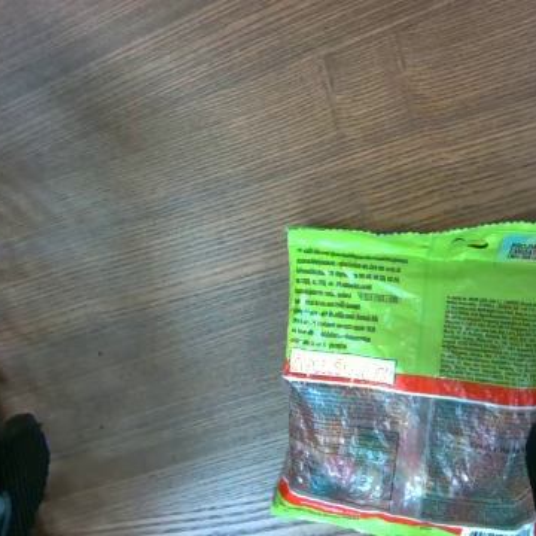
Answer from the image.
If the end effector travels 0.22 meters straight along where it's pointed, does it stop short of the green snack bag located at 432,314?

No

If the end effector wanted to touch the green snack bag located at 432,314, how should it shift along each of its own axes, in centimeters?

right: 6.5 / down: 4.3 / forward: 11.9

